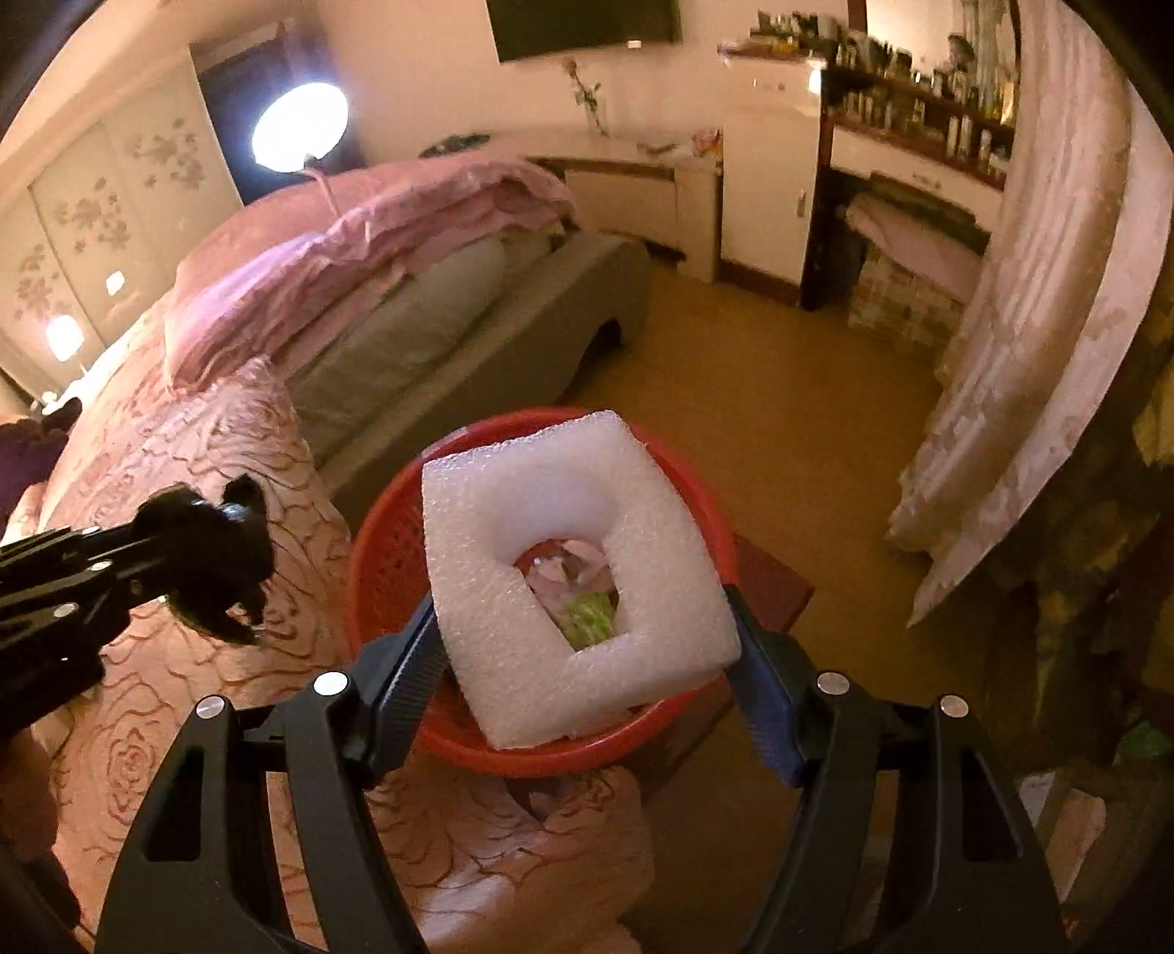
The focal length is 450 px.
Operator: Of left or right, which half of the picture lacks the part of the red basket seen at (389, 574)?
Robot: right
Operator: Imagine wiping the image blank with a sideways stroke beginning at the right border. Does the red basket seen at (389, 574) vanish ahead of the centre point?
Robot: no
